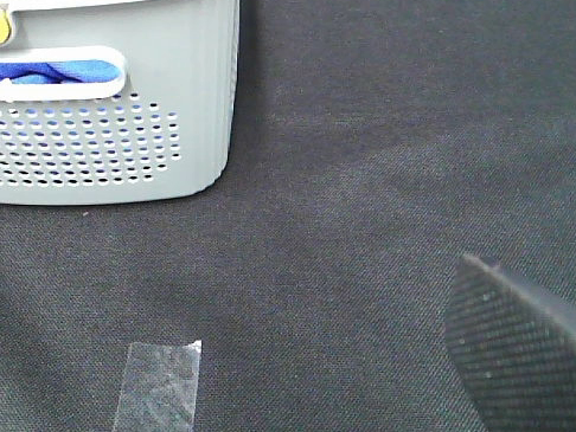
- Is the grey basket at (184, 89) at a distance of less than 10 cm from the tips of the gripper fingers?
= No.
